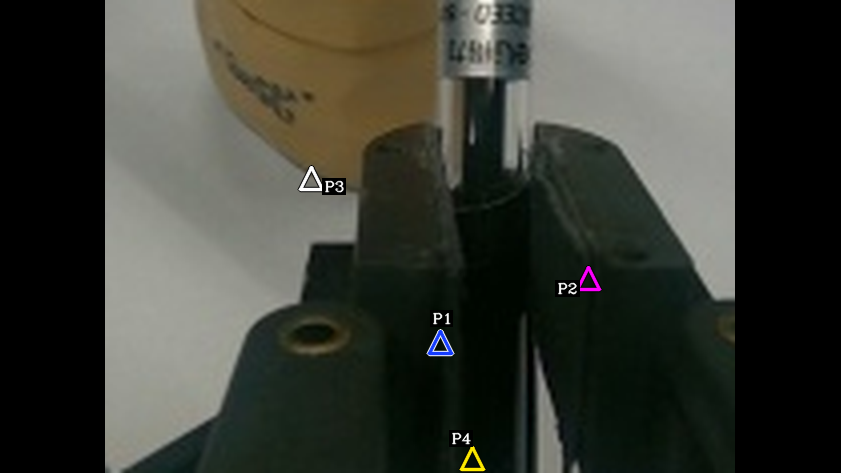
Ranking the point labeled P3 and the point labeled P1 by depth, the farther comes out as the point labeled P3.
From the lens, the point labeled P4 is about 8.9 centimetres away.
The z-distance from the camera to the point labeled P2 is 7.3 centimetres.
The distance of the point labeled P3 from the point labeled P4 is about 16.5 centimetres.
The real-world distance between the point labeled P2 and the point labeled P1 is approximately 1.3 centimetres.
